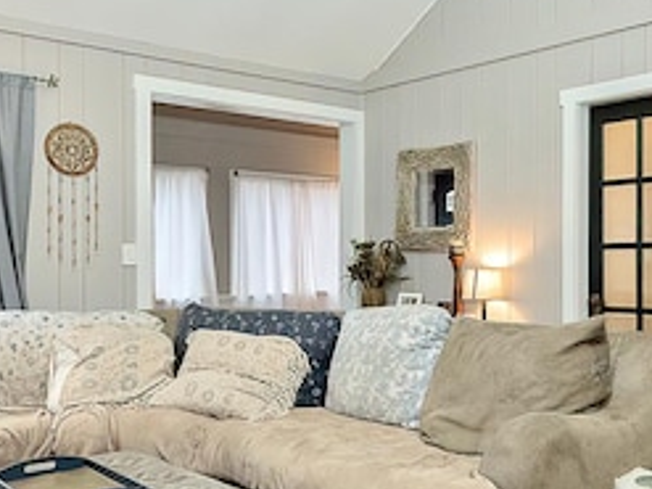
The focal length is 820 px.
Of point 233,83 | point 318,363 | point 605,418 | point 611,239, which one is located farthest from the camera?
point 233,83

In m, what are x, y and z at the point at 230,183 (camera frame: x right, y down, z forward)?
(-0.82, -0.51, 7.39)

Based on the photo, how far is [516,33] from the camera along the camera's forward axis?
447cm

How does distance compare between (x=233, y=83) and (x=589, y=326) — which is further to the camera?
(x=233, y=83)

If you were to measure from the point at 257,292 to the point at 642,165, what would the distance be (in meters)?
4.09

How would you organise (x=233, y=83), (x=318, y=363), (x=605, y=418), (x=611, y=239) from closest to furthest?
1. (x=605, y=418)
2. (x=318, y=363)
3. (x=611, y=239)
4. (x=233, y=83)

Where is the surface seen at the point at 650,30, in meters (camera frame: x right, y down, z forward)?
(1.51, -0.98, 3.83)

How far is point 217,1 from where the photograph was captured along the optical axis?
4.54 meters

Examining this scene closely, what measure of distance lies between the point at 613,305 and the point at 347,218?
193cm

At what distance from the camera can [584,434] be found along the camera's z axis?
2.20 m

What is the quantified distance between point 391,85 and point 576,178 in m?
1.55

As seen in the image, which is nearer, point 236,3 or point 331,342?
point 331,342

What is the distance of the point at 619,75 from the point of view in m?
3.96

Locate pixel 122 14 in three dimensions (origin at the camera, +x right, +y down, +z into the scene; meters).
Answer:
(-1.04, -1.17, 4.43)

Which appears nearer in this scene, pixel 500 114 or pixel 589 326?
pixel 589 326

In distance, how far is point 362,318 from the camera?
340 cm

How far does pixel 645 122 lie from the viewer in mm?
3993

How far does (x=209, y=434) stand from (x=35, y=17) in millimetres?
2423

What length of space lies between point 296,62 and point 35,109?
63.5 inches

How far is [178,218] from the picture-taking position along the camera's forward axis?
7098 mm

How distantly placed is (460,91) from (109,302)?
7.56ft

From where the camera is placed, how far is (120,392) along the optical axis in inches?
137

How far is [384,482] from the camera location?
222 cm
